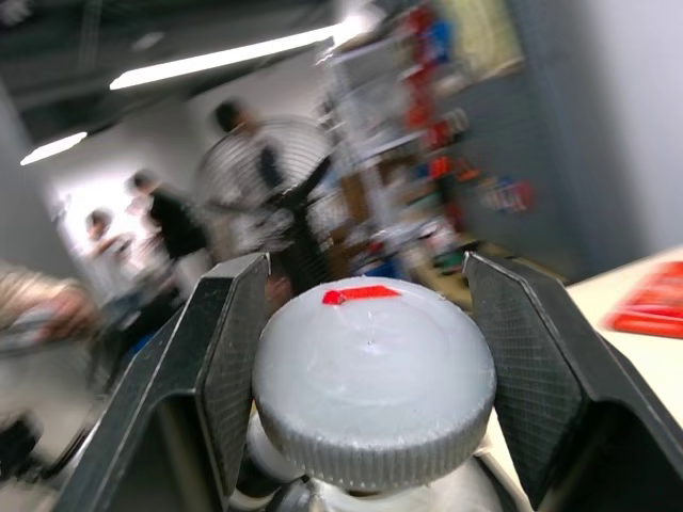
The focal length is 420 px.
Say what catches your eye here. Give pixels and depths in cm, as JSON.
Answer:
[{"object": "lid", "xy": [374, 395], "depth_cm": 7.3}]

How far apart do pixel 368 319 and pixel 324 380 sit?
0.02 metres

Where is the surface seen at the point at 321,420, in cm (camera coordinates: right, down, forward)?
(-0.3, 2.7, 7.0)

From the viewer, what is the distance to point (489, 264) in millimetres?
88

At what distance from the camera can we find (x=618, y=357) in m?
0.06

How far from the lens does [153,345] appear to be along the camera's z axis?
0.07 meters

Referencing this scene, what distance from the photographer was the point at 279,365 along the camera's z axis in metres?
0.08

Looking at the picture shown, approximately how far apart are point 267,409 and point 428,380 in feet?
0.10

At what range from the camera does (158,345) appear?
0.07 meters

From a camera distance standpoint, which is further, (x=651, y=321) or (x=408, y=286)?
(x=651, y=321)

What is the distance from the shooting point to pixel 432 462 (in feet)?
0.22

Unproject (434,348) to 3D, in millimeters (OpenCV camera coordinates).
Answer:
(18, 18, 81)

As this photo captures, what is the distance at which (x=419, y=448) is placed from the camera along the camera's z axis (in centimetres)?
6.6

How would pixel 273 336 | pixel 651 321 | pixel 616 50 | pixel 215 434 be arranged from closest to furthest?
pixel 215 434
pixel 273 336
pixel 651 321
pixel 616 50

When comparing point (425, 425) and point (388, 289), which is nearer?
point (425, 425)

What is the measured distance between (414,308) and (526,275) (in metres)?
0.02

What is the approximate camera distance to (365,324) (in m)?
0.09
